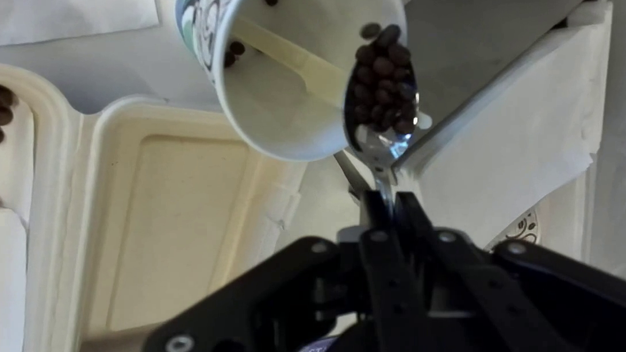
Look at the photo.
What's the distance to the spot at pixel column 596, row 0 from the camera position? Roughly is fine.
25 cm.
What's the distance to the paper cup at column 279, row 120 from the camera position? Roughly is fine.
21 cm.
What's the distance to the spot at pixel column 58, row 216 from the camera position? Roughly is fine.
22 cm.
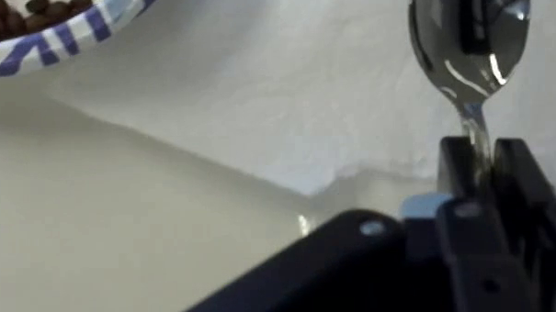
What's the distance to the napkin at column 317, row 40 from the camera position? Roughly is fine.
27 cm.
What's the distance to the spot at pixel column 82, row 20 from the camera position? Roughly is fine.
23 cm.
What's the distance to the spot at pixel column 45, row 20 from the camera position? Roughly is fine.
27 cm.
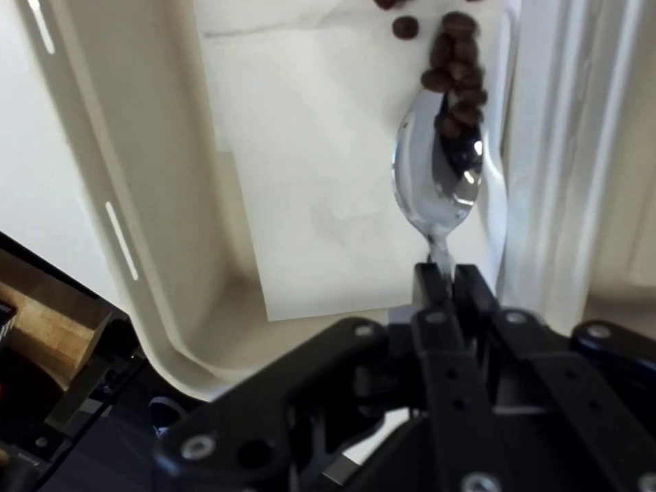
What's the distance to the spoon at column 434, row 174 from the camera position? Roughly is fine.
17 cm.
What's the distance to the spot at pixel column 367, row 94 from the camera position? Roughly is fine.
19 cm.
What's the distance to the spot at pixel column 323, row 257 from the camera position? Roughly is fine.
23 cm.
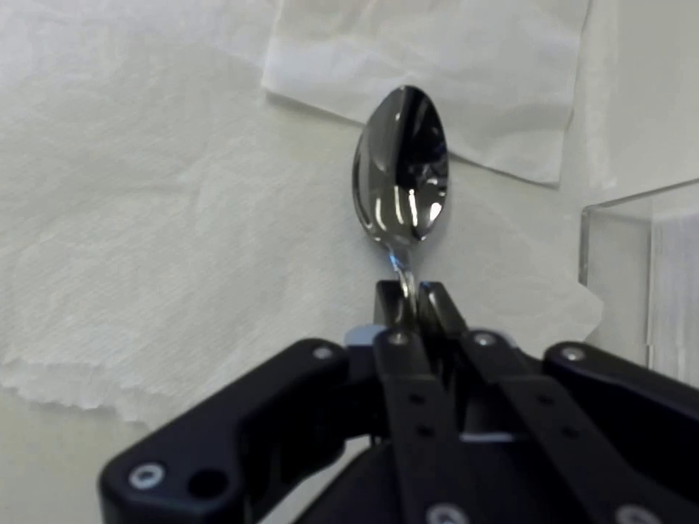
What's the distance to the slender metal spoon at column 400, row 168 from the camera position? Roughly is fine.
18 cm.
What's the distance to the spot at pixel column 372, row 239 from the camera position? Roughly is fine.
19 cm.
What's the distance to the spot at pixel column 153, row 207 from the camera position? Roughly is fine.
17 cm.
